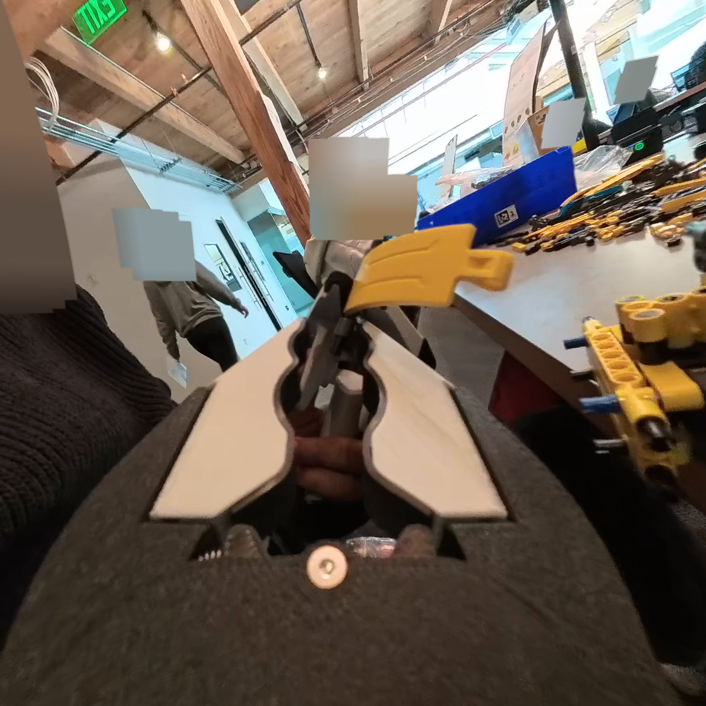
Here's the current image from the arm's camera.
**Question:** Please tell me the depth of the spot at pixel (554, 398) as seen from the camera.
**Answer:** Looking through the camera, the spot at pixel (554, 398) is about 0.969m away.

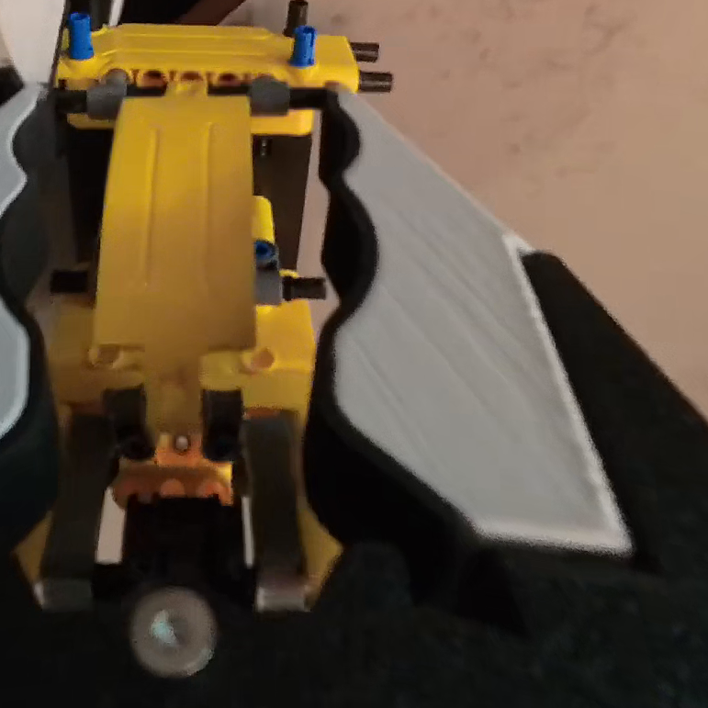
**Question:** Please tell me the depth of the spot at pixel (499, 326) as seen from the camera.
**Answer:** Looking through the camera, the spot at pixel (499, 326) is about 0.090m away.

